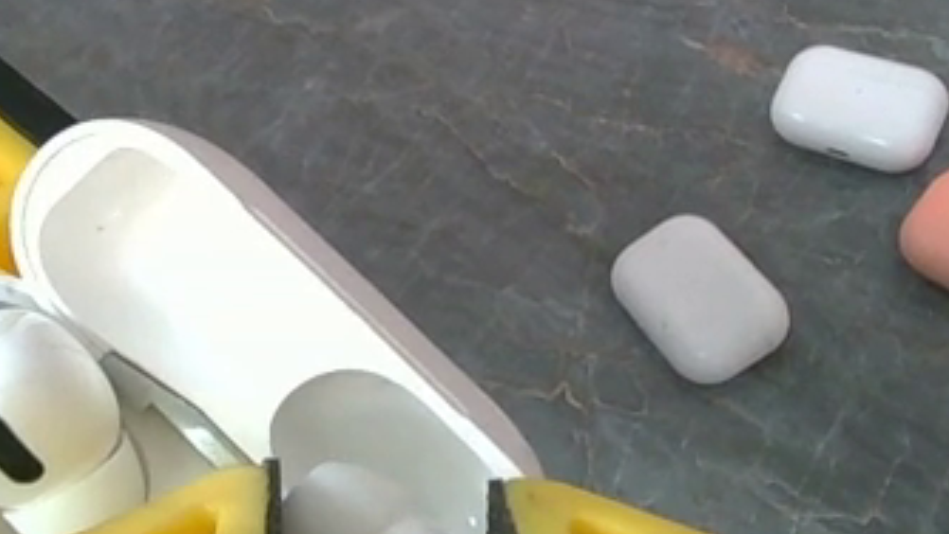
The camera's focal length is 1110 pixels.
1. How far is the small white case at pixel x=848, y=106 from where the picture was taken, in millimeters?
approximately 411mm
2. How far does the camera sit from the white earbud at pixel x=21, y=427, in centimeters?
approximately 8.9cm
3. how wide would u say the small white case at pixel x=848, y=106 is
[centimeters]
approximately 5.8cm
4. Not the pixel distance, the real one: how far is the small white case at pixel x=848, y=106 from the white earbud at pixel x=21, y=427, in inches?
approximately 14.9in
